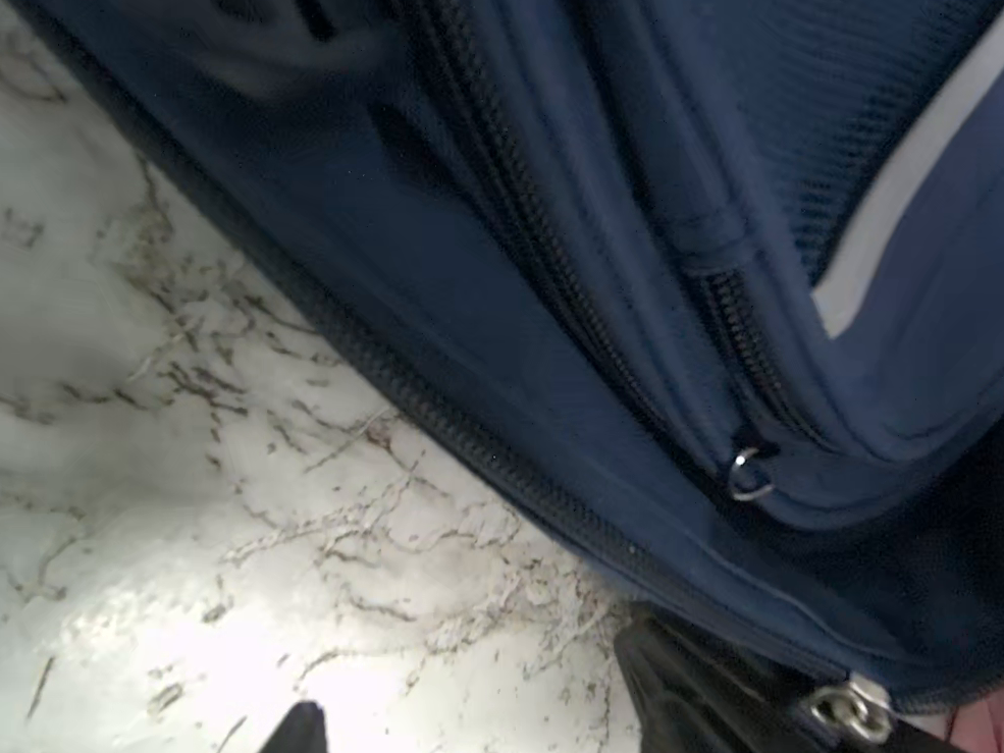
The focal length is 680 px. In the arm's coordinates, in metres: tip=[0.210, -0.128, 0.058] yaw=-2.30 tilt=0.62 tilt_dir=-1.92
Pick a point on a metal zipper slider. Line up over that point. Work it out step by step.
Metal zipper slider: at (852, 706)
Going straight down, the gripper lands at: (334, 565)
Error right in the picture ≈ 0.068 m
Error up in the picture ≈ -0.016 m
Picture right, in the arm's axes = (cos(yaw), sin(yaw)) = (cos(-2.30), sin(-2.30)) = (-0.666, -0.746)
Picture up, in the arm's axes = (-sin(yaw), cos(yaw)) = (0.746, -0.666)
Move = error right · picture right + error up · picture up = 0.068 · (-0.666, -0.746) + (-0.016) · (0.746, -0.666) = (-0.057, -0.040) m
Goal = tip + move = (0.210, -0.128) + (-0.057, -0.040) = (0.153, -0.168) m
Length of the move = √((-0.057)² + (-0.040)²) = 0.070 m
Already lined up (within 0.02 m)? 0.070 ≥ 0.02, so no
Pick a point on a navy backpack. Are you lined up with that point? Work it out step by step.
Navy backpack: at (669, 65)
Going straight down, the gripper lands at: (334, 565)
Error right in the picture ≈ 0.027 m
Error up in the picture ≈ 0.081 m
Picture right, in the arm's axes = (cos(yaw), sin(yaw)) = (cos(-2.30), sin(-2.30)) = (-0.666, -0.746)
Picture up, in the arm's axes = (-sin(yaw), cos(yaw)) = (0.746, -0.666)
Move = error right · picture right + error up · picture up = 0.027 · (-0.666, -0.746) + 0.081 · (0.746, -0.666) = (0.042, -0.074) m
Goal = tip + move = (0.210, -0.128) + (0.042, -0.074) = (0.252, -0.202) m
Length of the move = √(0.042² + (-0.074)²) = 0.085 m
Lined up (within 0.02 m)? 0.085 ≥ 0.02, so no
